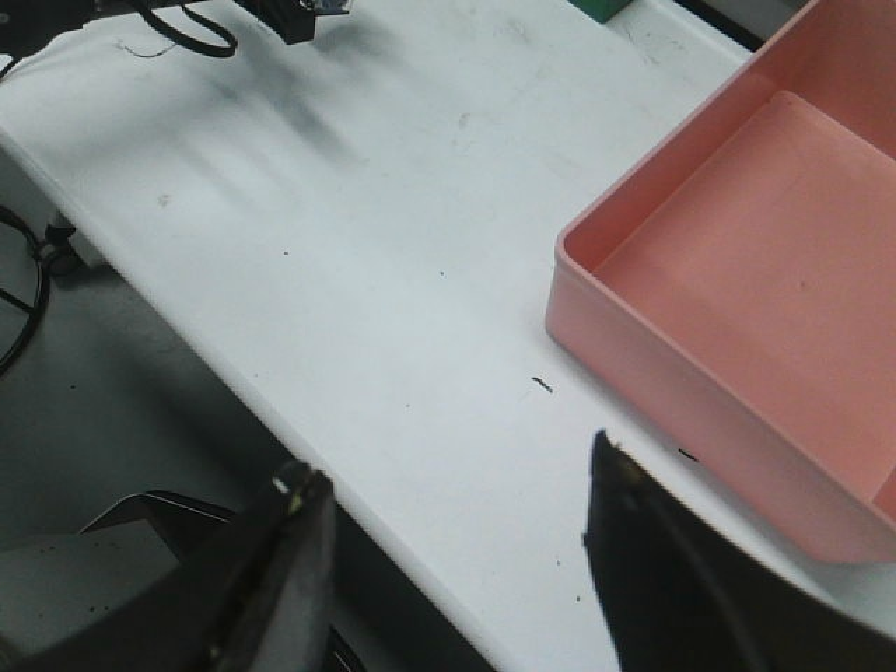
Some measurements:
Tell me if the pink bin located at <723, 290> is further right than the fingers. Yes.
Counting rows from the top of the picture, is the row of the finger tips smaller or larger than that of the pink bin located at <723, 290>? Larger.
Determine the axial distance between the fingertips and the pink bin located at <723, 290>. 35.0 cm.
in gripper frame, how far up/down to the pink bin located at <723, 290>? 7.5 cm down.
